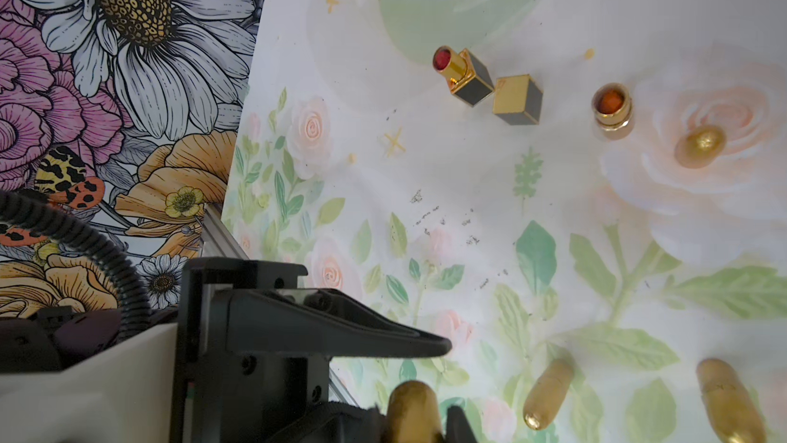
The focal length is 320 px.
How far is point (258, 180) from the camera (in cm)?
48.9
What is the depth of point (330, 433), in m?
0.147
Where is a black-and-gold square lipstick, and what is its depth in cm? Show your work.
Position in the image: (460, 67)
Edge pixels: (447, 83), (479, 60)
Span in the image = √((479 − 447)² + (83 − 60)²) = 39 px
Actual span ≈ 3.0 cm
Depth = focal length × actual span ÷ span in the image = 320 × 3.0 ÷ 39 = 24.6 cm
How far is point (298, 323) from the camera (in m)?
0.118
